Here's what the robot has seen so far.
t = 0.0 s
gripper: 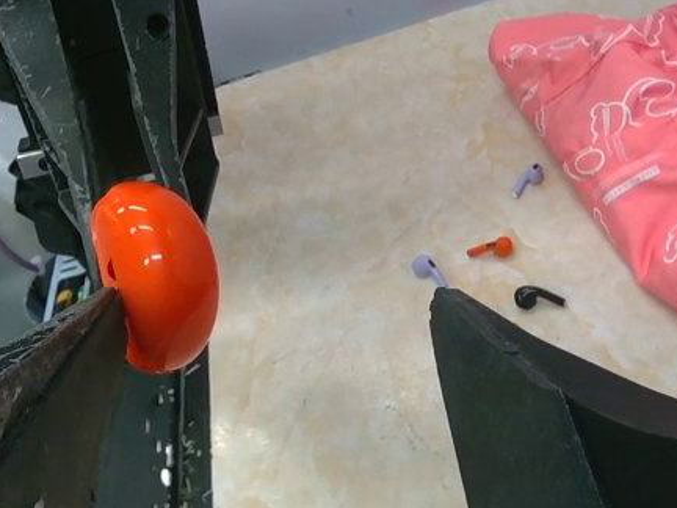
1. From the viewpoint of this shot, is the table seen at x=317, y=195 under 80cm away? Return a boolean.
true
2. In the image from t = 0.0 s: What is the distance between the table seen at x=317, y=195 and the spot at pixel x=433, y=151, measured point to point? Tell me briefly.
That's roughly 11.0cm.
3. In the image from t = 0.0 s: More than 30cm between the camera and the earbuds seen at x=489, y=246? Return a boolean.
true
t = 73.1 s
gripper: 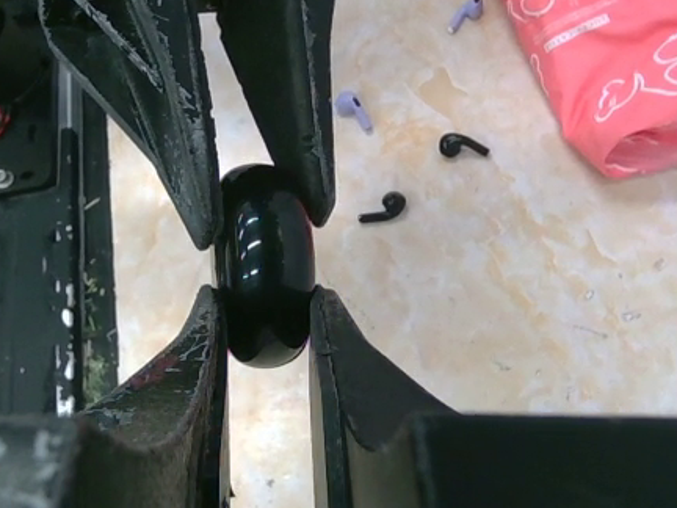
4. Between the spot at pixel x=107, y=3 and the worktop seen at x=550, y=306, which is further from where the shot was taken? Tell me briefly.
That's the worktop seen at x=550, y=306.
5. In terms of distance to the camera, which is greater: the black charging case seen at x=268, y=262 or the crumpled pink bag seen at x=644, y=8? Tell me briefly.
Probably the crumpled pink bag.
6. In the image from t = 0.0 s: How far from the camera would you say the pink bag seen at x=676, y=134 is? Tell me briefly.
About 40.5cm.
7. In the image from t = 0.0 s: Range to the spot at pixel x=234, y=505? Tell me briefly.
Somewhere near 40.3cm.
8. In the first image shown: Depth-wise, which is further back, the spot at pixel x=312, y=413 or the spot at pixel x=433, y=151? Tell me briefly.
The spot at pixel x=433, y=151 is the farther one.
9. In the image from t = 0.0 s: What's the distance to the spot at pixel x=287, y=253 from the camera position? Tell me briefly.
It's 51.8cm away.
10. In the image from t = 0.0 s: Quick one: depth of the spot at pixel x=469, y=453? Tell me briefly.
12.2cm, roughly.
